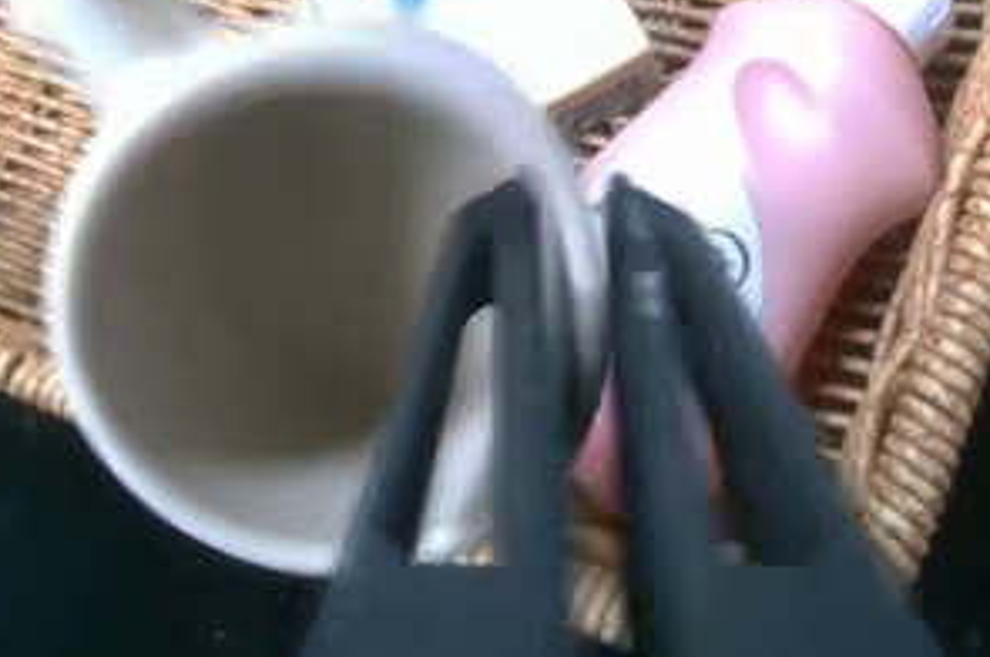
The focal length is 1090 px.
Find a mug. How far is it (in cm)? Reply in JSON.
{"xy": [297, 142], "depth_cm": 11.6}
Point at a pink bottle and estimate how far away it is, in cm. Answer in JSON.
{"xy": [780, 142], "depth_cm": 17.2}
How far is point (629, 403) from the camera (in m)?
0.089
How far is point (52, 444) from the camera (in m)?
0.247
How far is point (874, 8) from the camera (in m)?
0.177
